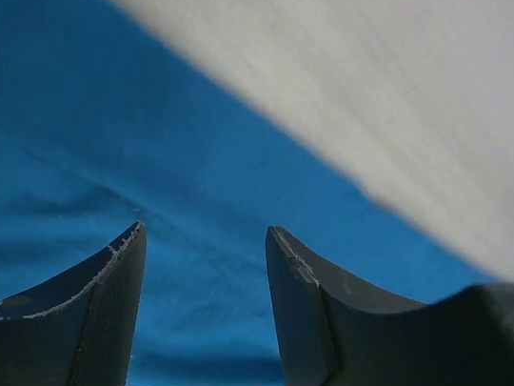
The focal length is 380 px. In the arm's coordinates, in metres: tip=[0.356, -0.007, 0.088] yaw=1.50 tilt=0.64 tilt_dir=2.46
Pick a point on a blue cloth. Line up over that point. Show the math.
Blue cloth: at (62, 130)
Where the gripper would land: (158, 175)
Offset right in the image ≈ -0.047 m
Offset up in the image ≈ 0.030 m
Image right, in the arm's axes = (cos(yaw), sin(yaw)) = (cos(1.50), sin(1.50)) = (0.071, 0.997)
Image up, in the arm's axes = (-sin(yaw), cos(yaw)) = (-0.997, 0.071)
Move = offset right · image right + offset up · image up = -0.047 · (0.071, 0.997) + 0.030 · (-0.997, 0.071) = (-0.033, -0.045) m
New position = tip + move = (0.356, -0.007) + (-0.033, -0.045) = (0.323, -0.052) m
Distance to move = √((-0.033)² + (-0.045)²) = 0.056 m
Lined up before the move (within 0.02 m)? 0.056 ≥ 0.02, so no
